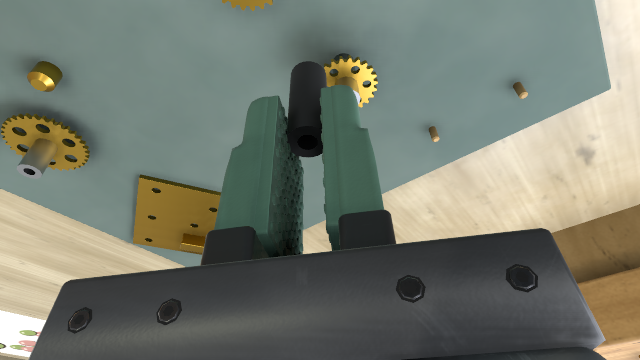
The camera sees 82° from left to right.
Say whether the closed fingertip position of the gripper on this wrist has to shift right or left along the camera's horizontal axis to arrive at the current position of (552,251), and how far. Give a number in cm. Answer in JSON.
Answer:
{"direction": "right", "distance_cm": 4.2}

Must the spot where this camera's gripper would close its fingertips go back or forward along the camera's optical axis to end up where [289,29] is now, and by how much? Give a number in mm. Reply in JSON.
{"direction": "forward", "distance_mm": 77}

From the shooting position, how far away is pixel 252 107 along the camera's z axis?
0.114 meters

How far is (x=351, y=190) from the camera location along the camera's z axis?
0.085m

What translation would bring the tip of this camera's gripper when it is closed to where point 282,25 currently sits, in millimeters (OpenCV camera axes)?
(-18, -70, 75)

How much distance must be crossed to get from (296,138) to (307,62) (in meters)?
0.037

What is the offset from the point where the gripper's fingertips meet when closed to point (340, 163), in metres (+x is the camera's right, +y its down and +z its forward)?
(0.008, 0.012, -0.039)

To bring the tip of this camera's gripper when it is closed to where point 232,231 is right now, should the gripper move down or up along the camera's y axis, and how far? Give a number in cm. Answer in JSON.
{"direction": "down", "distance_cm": 2.8}

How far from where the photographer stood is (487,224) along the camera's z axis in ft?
1.269

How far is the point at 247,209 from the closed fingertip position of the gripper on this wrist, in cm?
5.1

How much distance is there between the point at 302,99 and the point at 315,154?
0.062 feet

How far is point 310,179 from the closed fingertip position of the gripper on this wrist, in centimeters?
17.7

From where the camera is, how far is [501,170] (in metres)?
0.321

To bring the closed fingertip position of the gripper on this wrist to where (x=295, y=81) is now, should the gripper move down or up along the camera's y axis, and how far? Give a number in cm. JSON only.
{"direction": "up", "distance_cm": 1.9}

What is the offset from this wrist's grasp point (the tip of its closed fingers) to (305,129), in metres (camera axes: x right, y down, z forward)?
(-0.001, 0.000, -0.015)

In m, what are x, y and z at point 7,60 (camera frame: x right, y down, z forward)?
(-0.184, -0.070, 0.216)

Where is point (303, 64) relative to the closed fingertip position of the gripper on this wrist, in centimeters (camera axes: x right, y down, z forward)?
(-0.3, -2.7, 0.7)

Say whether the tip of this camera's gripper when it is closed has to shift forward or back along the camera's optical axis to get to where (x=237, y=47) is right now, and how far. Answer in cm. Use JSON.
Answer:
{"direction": "forward", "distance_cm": 8.4}

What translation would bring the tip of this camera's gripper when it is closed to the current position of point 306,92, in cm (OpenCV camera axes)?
(-0.1, -1.4, -0.5)
